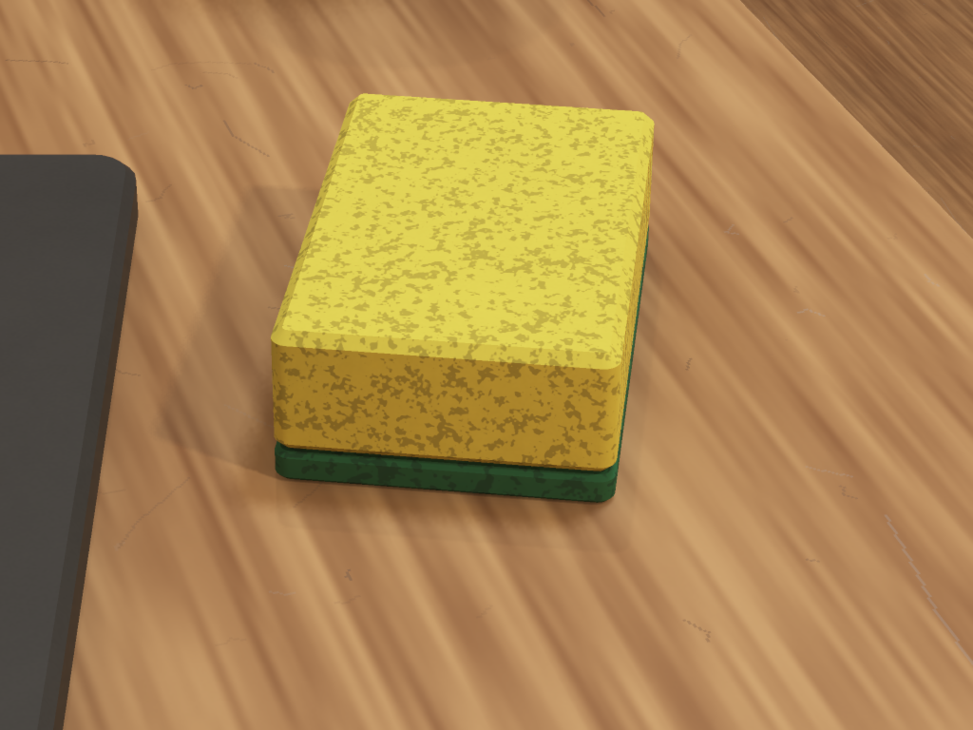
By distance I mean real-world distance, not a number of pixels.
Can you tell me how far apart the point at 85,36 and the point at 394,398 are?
19.4cm

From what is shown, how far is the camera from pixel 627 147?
0.539m

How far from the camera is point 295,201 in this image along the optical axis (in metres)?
0.582

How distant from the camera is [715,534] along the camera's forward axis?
0.486 metres

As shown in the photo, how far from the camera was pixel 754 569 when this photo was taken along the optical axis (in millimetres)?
478

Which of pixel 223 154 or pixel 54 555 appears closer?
pixel 54 555

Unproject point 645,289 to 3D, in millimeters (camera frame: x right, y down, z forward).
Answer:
(31, -15, 554)

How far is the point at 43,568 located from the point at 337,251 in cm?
8.5

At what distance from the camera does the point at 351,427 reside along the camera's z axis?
1.606 ft

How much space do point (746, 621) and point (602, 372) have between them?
1.91 inches

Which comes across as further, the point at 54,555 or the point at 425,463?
the point at 425,463

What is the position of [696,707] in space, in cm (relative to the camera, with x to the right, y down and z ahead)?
(3.3, 5.4, 44.7)

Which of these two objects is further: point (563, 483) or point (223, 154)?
point (223, 154)

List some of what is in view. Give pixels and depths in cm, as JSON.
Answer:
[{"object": "sponge", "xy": [467, 300], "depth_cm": 49.2}]

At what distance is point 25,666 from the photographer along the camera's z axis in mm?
434

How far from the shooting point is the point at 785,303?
0.550m

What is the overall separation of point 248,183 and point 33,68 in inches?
2.87

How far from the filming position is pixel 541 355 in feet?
1.570
